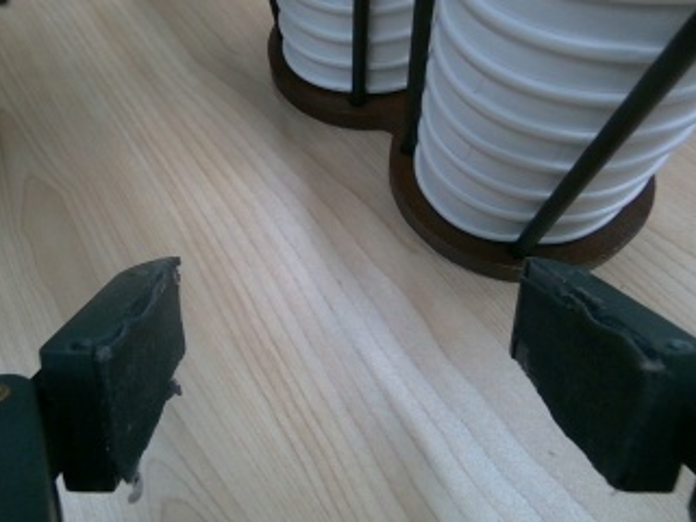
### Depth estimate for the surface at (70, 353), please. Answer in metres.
0.061 metres

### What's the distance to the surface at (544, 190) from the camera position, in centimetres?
15.5 centimetres

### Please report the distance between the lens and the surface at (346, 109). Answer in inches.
8.8 inches

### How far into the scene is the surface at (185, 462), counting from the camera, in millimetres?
161 millimetres

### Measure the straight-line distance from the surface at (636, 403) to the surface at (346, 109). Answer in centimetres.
18.4 centimetres

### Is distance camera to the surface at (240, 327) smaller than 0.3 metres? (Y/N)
Y

